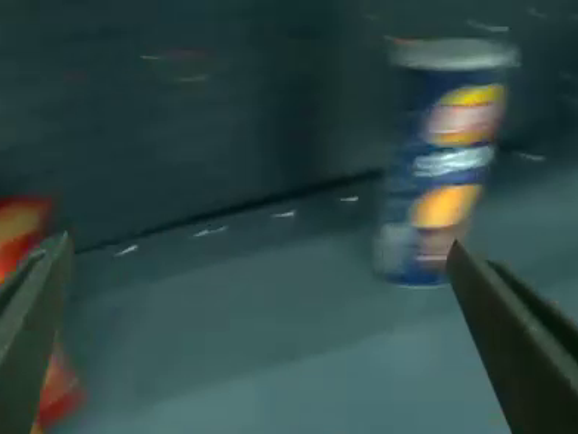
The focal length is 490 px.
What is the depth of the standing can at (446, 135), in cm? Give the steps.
Real size: about 20.4 cm
Edge pixels: (433, 285), (455, 39)
Apparent size = sqrt((455 - 433)^2 + (285 - 39)^2) = 247 px
Distance from the camera = focal length * real size / apparent size = 490 * 20.4 / 247 = 40.5 cm
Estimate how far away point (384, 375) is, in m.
0.370
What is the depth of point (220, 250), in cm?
50.7
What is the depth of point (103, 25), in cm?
37.6
